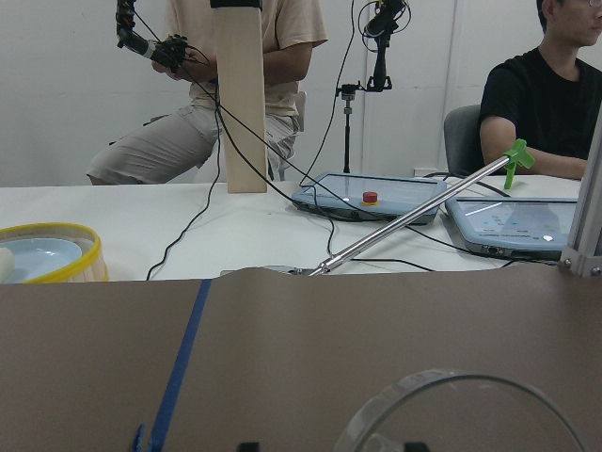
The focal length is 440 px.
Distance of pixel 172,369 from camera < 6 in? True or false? false
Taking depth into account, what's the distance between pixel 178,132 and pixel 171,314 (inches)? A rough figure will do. approx 41 in
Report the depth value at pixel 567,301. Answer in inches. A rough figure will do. About 15 in.
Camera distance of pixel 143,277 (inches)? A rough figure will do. About 26 in.
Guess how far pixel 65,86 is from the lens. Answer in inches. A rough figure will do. Roughly 82 in from the viewpoint.
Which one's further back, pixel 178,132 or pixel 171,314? Pixel 178,132 is more distant.
